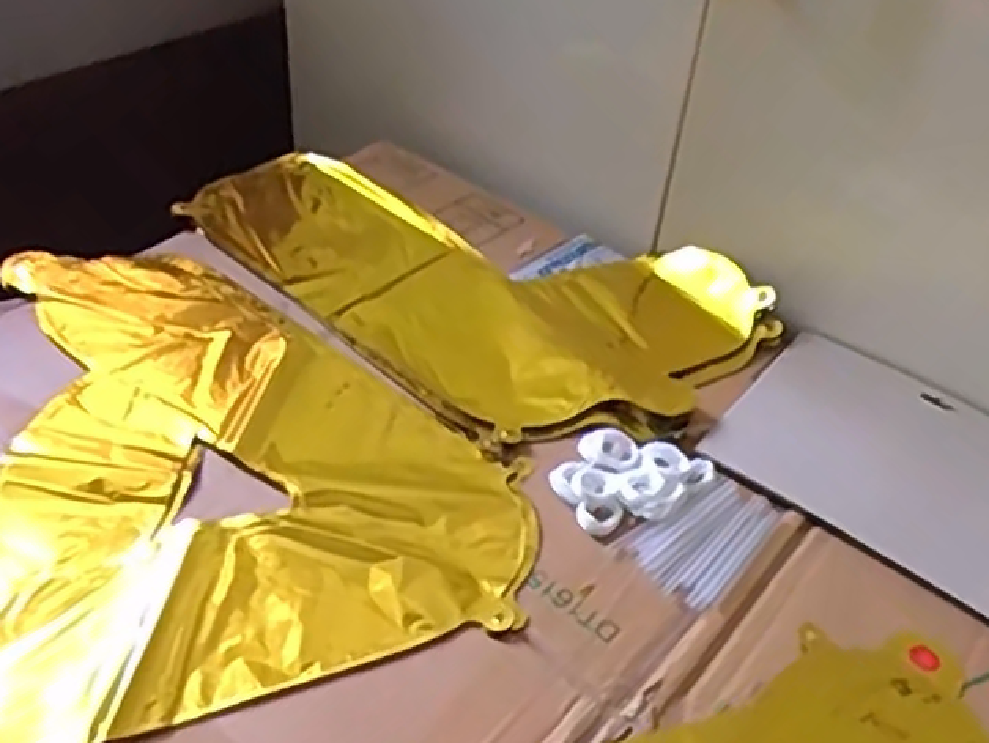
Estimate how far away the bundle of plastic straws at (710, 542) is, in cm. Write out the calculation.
Endpoints: (758, 494), (665, 590)
True size ≈ 7.4 cm
Apparent size = sqrt((758 - 665)^2 + (590 - 494)^2) = 134 px
Focal length ≈ 1000 px
Depth = focal length * true size / apparent size = 1000 * 7.4 / 134 = 55.2 cm
